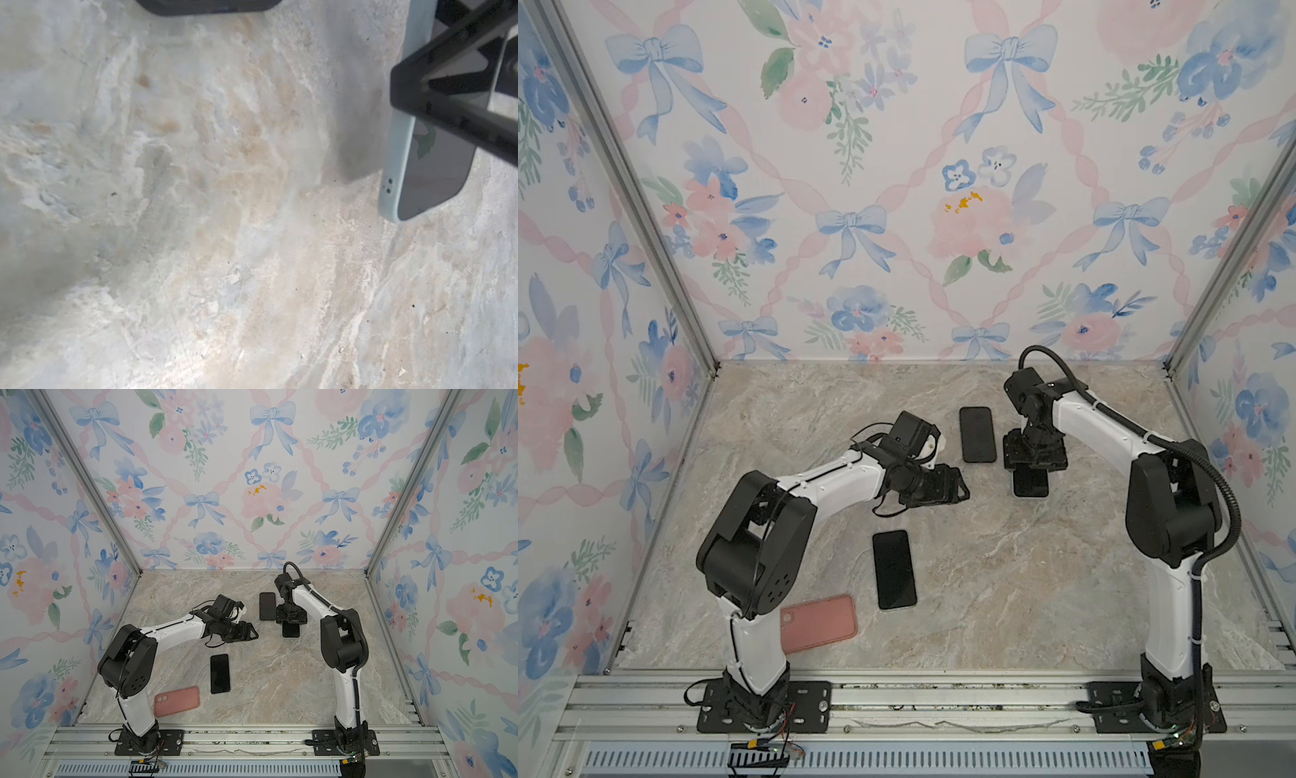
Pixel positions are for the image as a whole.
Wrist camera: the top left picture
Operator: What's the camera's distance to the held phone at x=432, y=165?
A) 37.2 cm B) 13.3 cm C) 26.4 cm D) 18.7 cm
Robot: D) 18.7 cm
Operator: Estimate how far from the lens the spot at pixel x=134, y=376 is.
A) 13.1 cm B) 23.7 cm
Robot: A) 13.1 cm
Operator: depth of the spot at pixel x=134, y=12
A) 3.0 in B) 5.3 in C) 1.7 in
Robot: B) 5.3 in
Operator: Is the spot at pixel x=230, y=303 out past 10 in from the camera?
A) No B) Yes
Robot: A) No
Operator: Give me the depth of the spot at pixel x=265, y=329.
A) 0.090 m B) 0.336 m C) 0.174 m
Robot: C) 0.174 m
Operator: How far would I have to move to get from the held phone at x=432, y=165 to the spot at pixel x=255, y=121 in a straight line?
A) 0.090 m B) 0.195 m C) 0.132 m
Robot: A) 0.090 m
